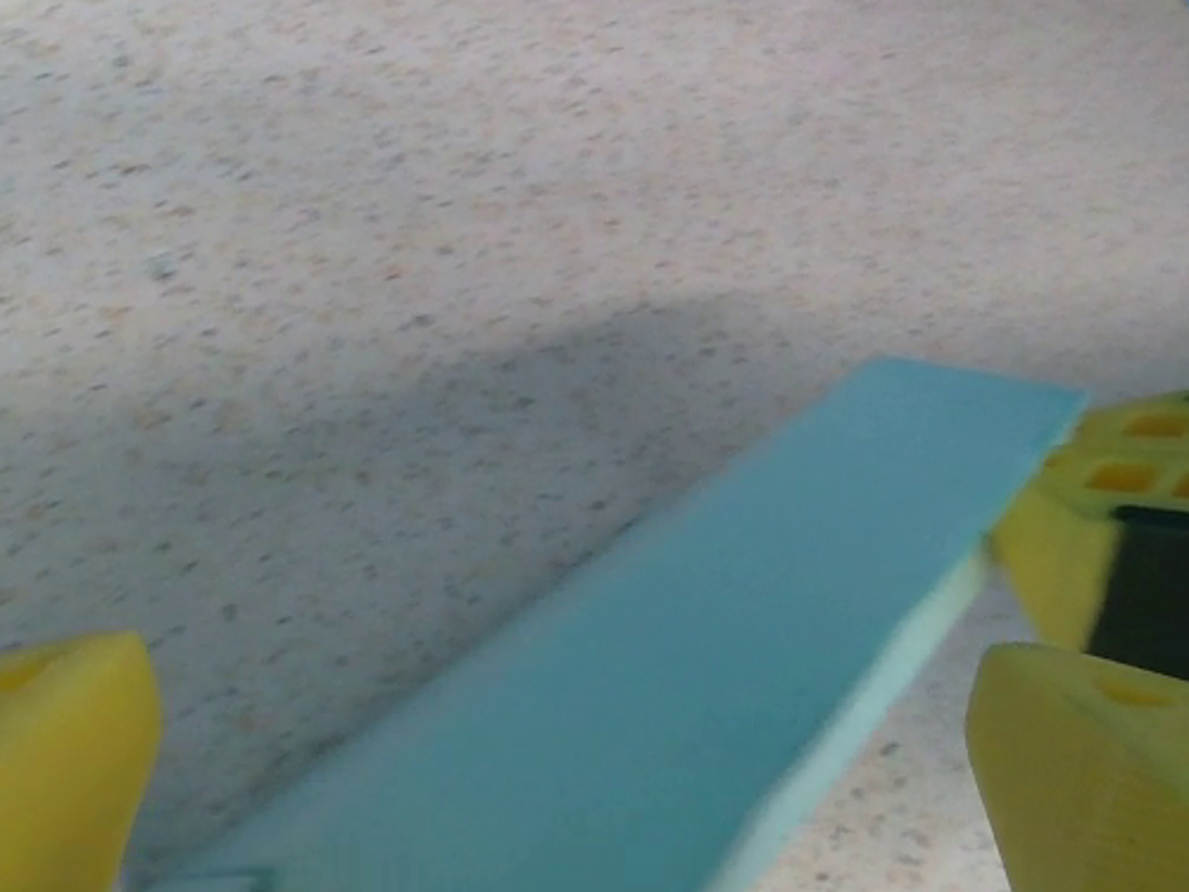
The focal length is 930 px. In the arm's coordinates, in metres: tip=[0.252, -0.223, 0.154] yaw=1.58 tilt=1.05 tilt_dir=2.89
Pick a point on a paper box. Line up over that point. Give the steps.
Paper box: pixel (740, 660)
Going straight down, the gripper lands at: (310, 791)
Gap right in the picture ≈ 0.033 m
Gap up in the picture ≈ 0.009 m
Picture right, in the arm's axes = (cos(yaw), sin(yaw)) = (cos(1.58), sin(1.58)) = (-0.009, 1.000)
Picture up, in the arm's axes = (-sin(yaw), cos(yaw)) = (-1.000, -0.009)
Move = gap right · picture right + gap up · picture up = 0.033 · (-0.009, 1.000) + 0.009 · (-1.000, -0.009) = (-0.009, 0.033) m
New position = tip + move = (0.252, -0.223) + (-0.009, 0.033) = (0.243, -0.190) m
Length of the move = √((-0.009)² + 0.033²) = 0.034 m
Already lined up (within 0.02 m)? 0.034 ≥ 0.02, so no
